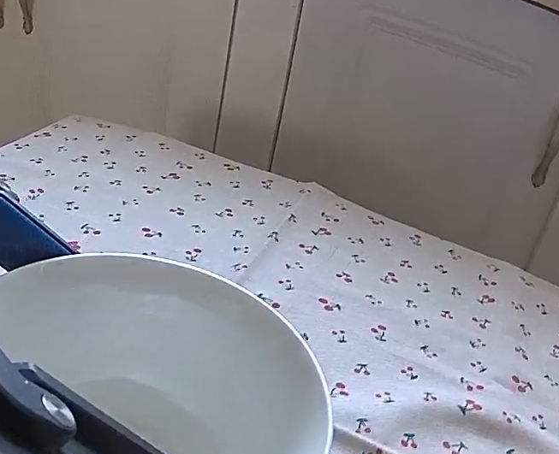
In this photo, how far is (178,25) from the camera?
853 mm

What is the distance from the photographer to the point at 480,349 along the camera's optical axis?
0.45m

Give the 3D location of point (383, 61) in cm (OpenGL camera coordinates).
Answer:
(13.7, 20.9, -78.3)

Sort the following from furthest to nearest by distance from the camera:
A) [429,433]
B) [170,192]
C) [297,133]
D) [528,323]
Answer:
1. [297,133]
2. [170,192]
3. [528,323]
4. [429,433]

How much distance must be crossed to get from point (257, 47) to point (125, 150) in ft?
0.98

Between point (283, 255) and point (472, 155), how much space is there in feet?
1.31

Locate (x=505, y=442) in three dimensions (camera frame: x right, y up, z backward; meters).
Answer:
(0.147, -0.126, -0.366)

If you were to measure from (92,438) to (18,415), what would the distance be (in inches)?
0.79

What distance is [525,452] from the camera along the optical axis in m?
0.36

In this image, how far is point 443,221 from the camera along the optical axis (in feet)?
2.76

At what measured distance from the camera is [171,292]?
18.3cm

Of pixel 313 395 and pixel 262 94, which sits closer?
pixel 313 395

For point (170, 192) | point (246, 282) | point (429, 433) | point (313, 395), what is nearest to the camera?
point (313, 395)

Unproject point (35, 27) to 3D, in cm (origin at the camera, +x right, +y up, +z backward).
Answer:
(-36.6, 32.9, -92.7)

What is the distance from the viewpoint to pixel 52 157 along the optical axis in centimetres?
57.4

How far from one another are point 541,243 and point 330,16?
1.283 ft

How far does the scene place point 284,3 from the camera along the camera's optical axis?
0.80 metres

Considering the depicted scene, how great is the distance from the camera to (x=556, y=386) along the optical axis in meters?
0.43

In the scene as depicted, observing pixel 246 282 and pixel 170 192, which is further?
pixel 170 192

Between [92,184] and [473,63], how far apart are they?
1.583 feet

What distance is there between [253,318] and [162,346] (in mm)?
28

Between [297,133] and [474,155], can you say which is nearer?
[474,155]

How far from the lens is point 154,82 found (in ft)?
2.96
